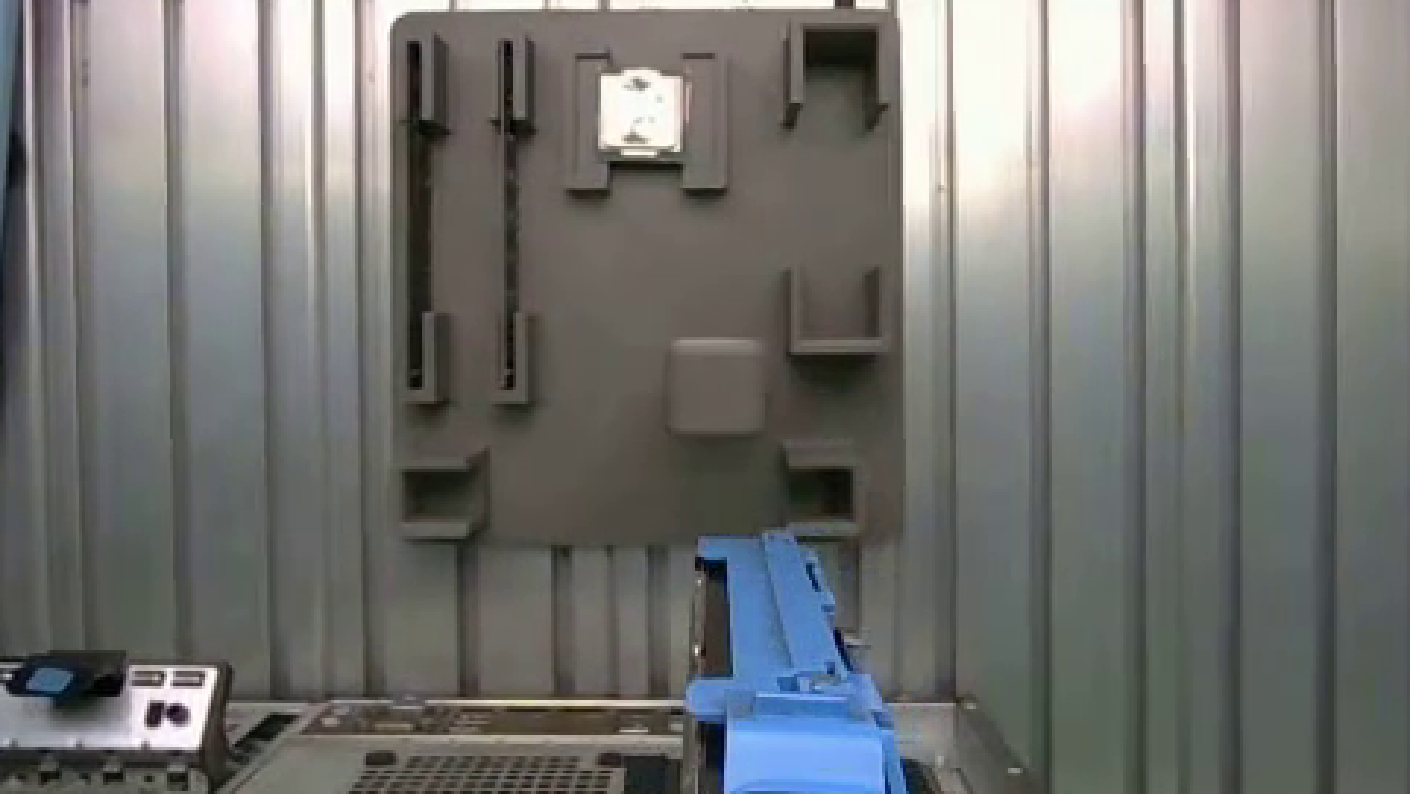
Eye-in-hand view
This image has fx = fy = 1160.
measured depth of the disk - 121 mm
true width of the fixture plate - 196 mm
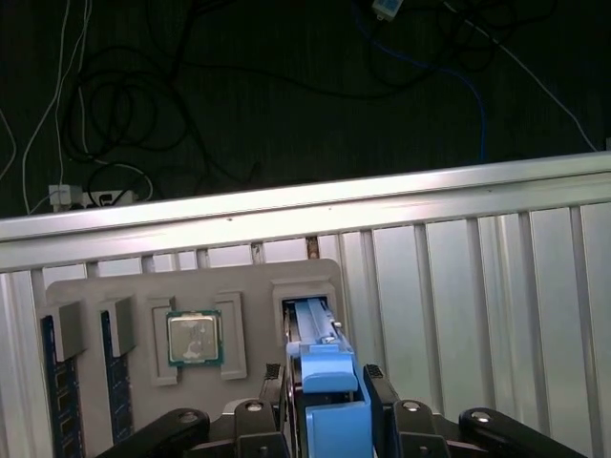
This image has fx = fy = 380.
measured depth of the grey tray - 263 mm
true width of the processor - 36 mm
